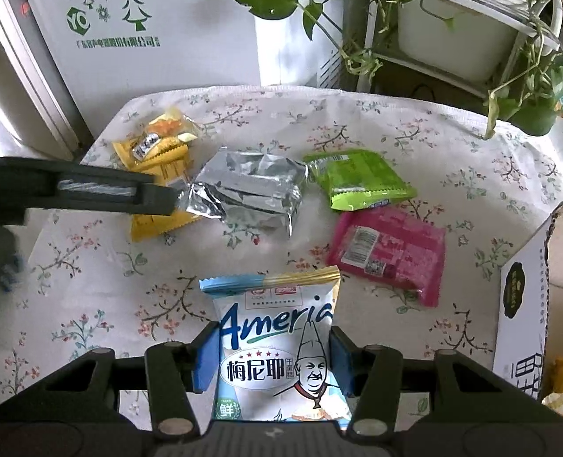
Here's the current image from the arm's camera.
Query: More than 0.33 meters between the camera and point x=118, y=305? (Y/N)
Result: N.
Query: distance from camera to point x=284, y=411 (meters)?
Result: Around 0.118 meters.
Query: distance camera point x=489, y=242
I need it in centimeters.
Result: Around 24.1 centimeters.
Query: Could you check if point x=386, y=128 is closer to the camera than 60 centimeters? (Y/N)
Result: Y.
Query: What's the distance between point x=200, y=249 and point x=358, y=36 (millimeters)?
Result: Around 493 millimeters.
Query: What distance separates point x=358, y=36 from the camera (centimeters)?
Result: Around 51.0 centimeters.
